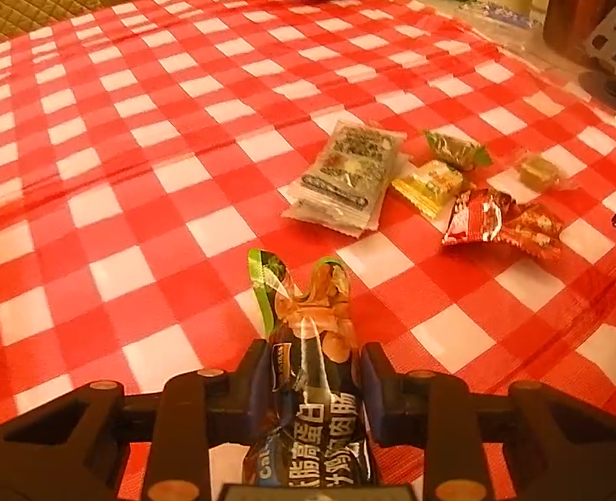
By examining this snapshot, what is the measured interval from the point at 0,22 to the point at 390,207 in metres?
1.07

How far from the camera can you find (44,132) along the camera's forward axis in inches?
12.64

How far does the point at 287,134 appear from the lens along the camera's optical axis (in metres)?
0.31

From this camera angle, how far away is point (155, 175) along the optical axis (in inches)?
11.03

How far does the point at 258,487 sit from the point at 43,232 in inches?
9.25

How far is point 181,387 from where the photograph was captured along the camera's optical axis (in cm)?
9.7

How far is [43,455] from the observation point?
0.211ft

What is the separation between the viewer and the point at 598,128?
0.33 m

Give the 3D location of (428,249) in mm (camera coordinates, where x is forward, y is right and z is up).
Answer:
(241, 61, 0)

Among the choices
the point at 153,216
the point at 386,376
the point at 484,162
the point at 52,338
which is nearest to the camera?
the point at 386,376

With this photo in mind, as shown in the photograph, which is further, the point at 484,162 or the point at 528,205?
the point at 484,162

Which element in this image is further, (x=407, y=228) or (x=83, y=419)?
(x=407, y=228)

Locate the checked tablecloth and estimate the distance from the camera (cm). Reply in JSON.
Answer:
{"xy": [134, 159], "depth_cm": 29.1}

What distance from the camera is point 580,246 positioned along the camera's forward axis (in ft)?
0.79

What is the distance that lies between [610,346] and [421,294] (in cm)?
9.6

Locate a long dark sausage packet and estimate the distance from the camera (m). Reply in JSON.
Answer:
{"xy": [311, 409], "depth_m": 0.131}

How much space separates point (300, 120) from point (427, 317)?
169 millimetres

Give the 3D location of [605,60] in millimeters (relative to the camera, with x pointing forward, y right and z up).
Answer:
(348, 261, 164)

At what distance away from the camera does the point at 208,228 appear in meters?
0.25
